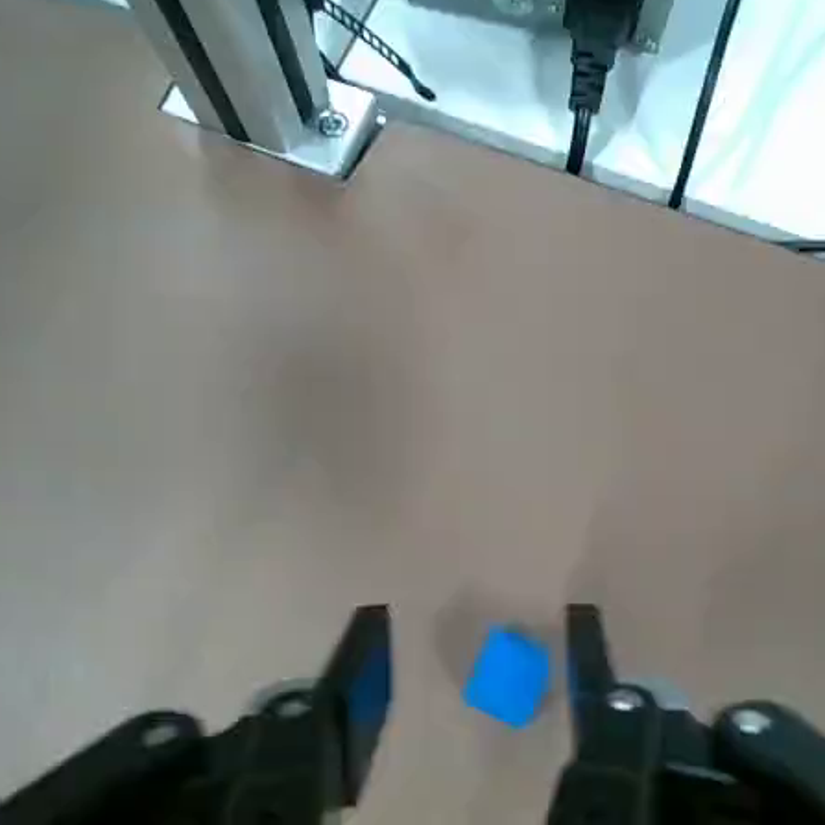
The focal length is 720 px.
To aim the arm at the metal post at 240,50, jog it 8 centimetres left and 15 centimetres up.
